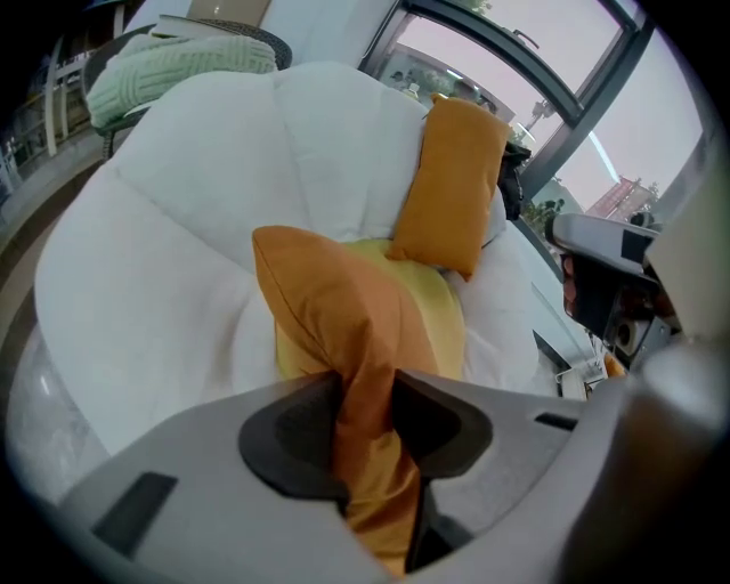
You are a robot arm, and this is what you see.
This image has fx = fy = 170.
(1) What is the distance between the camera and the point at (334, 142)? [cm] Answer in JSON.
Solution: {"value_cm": 25.2}
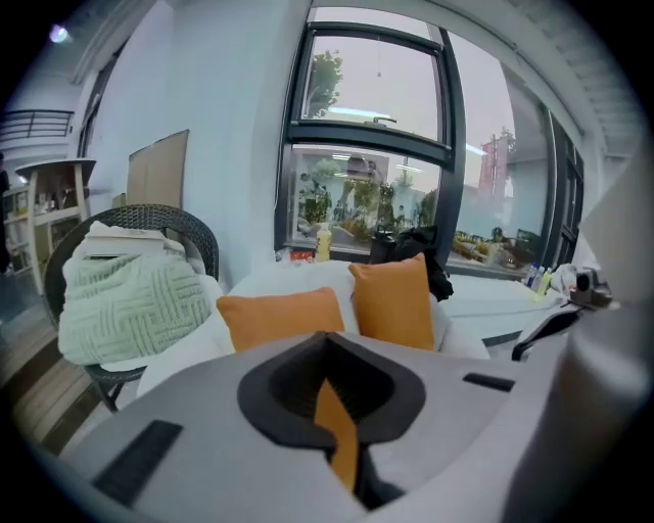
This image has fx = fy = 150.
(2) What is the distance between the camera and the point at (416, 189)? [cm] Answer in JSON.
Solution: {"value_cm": 77.9}
